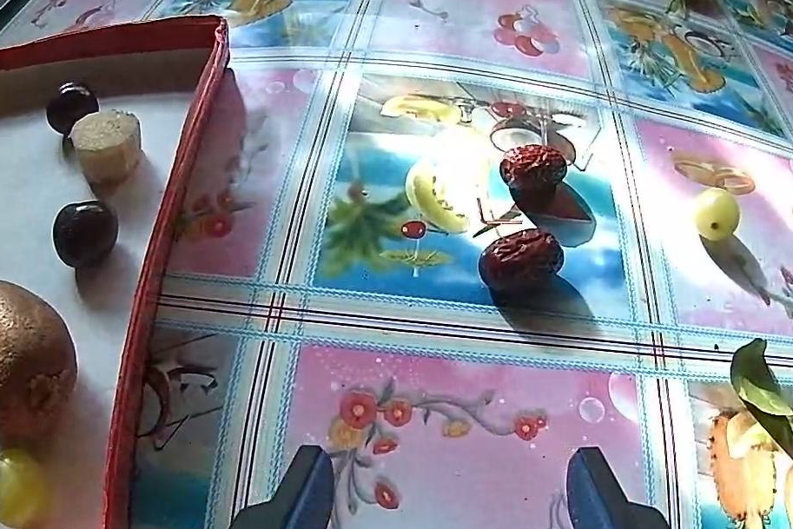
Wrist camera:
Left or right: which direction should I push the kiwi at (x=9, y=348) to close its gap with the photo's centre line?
right
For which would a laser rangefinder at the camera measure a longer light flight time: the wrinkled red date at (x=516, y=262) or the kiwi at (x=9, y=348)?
the wrinkled red date
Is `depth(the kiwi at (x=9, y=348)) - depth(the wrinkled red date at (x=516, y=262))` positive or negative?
negative
